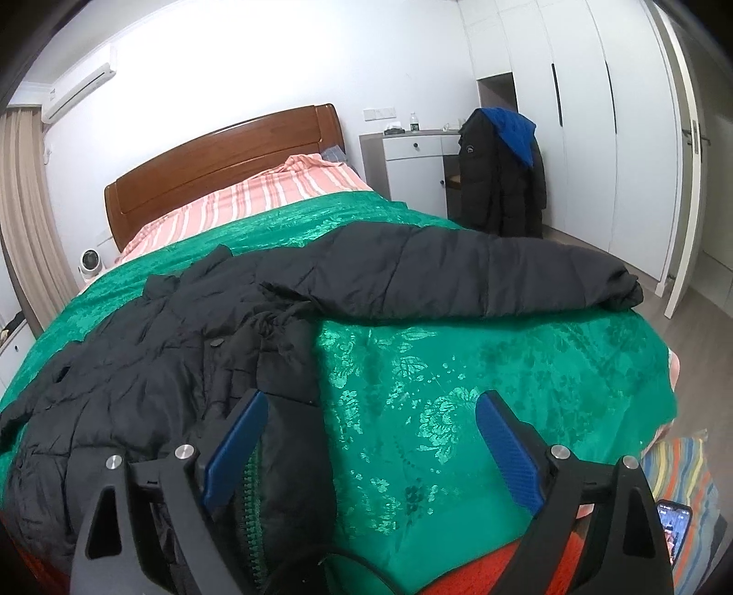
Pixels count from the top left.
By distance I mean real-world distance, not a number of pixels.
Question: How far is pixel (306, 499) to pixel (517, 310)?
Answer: 8.5 in

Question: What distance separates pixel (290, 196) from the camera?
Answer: 53.3 in

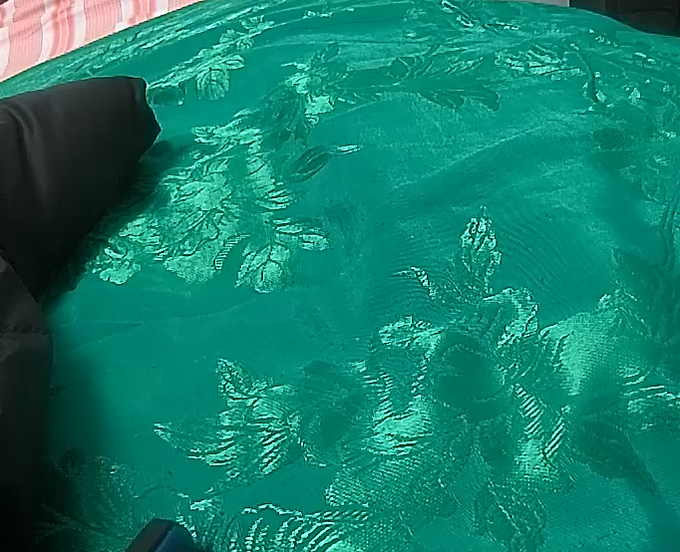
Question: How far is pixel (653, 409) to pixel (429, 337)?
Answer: 2.0 in

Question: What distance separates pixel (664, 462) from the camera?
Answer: 3.9 in

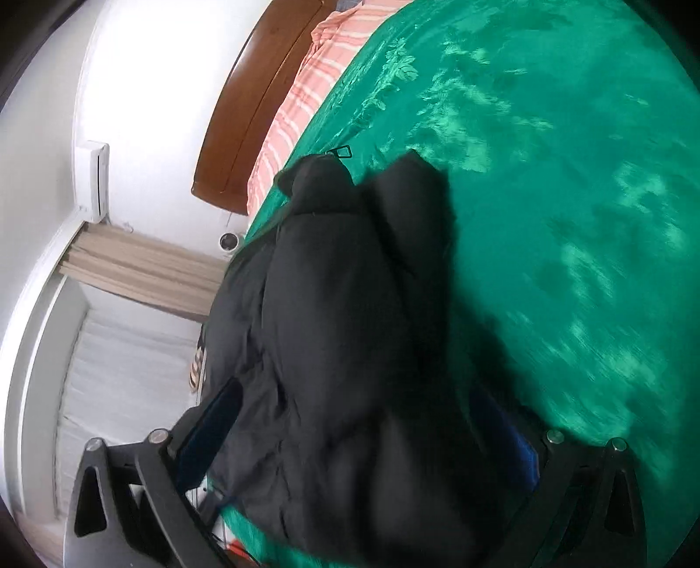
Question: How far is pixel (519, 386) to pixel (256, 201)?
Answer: 65.5 in

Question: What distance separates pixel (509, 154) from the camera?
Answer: 4.2 in

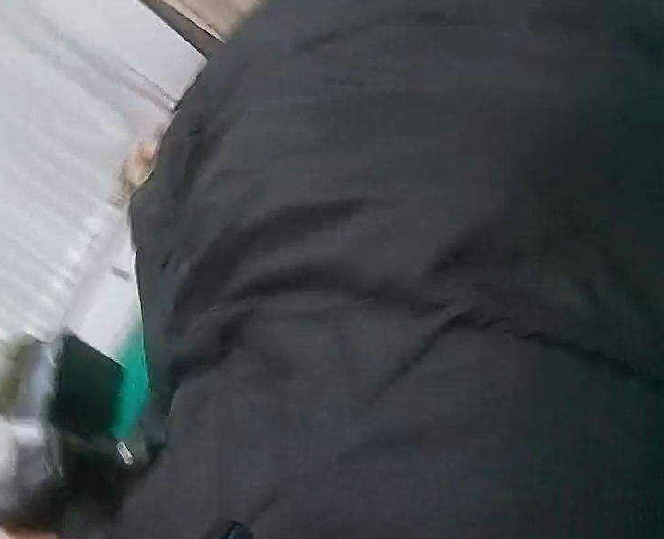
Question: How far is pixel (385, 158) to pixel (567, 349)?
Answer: 2.5 in

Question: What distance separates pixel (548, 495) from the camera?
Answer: 3.7 in

